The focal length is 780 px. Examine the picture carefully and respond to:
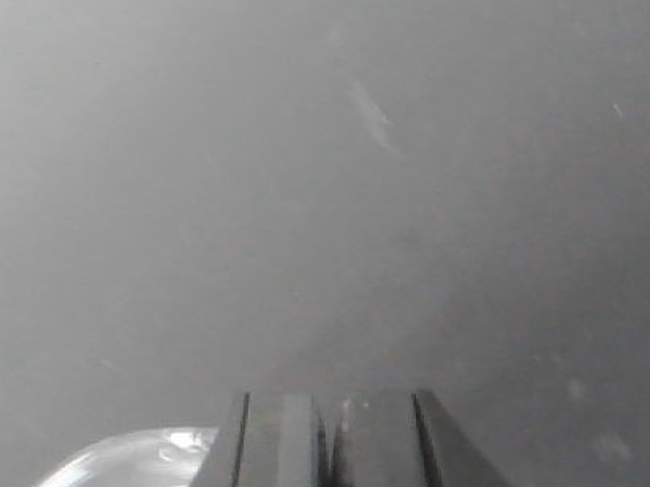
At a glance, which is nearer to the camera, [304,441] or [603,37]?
[304,441]

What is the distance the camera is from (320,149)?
0.28m

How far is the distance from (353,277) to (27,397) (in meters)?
0.13

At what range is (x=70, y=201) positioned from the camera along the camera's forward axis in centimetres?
32.2

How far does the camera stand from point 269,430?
0.10 m

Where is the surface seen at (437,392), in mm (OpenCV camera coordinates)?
(32, 43, 222)

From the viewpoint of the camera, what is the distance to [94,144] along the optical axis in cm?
33.2

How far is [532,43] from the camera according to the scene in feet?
0.85

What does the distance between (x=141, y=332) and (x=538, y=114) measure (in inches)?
6.05

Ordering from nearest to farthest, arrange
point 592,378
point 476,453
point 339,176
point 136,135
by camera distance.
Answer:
point 476,453 → point 592,378 → point 339,176 → point 136,135

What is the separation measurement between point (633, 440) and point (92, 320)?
18.9 centimetres

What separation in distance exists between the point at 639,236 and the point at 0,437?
0.741ft

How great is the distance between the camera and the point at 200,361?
26.1 centimetres

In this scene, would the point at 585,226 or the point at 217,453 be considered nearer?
the point at 217,453

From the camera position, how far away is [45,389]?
0.28 metres

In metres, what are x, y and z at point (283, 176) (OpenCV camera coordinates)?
(-0.015, -0.024, 0.279)

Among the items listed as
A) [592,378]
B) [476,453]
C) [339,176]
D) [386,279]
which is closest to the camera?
[476,453]

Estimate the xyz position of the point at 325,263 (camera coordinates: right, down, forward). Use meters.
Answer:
(0.000, 0.007, 0.256)

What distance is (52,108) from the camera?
35.5cm

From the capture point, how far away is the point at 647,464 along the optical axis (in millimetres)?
192

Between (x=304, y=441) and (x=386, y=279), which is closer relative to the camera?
(x=304, y=441)

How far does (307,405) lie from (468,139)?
0.17m

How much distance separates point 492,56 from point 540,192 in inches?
2.22
